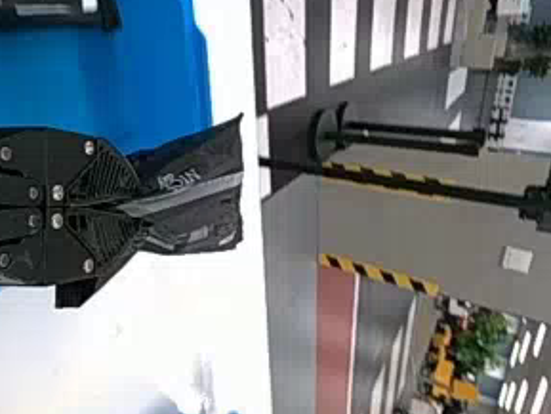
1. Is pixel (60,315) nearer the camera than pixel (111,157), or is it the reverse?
pixel (111,157)
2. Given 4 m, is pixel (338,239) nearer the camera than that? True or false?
true
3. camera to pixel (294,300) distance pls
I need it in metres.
2.70
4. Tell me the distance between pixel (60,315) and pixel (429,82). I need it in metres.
5.29
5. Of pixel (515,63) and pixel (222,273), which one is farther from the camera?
pixel (515,63)
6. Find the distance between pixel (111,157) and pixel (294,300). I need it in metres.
2.62
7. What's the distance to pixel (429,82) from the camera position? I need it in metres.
4.97
